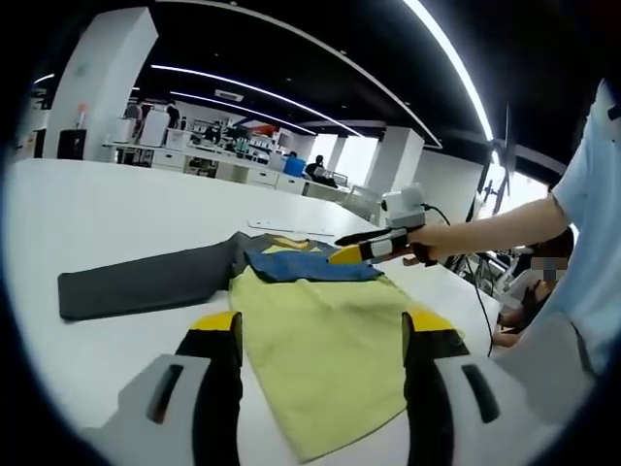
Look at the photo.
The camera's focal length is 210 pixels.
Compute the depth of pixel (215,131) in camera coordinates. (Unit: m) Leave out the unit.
4.74
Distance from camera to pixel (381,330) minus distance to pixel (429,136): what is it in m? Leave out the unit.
-3.70
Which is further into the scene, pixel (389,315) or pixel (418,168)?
pixel (418,168)
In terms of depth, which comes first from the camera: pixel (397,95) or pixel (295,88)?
pixel (397,95)
